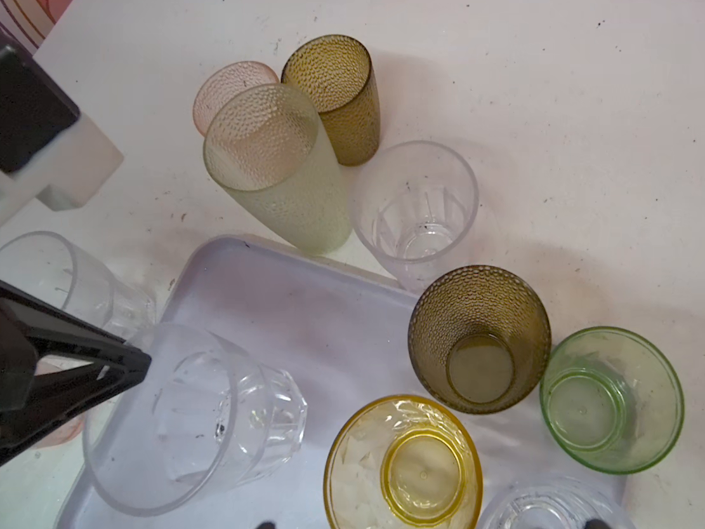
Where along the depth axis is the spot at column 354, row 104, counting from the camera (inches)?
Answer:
13 in.
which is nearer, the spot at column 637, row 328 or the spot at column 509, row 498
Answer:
The spot at column 509, row 498.
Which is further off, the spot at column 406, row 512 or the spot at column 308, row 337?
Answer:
The spot at column 308, row 337.
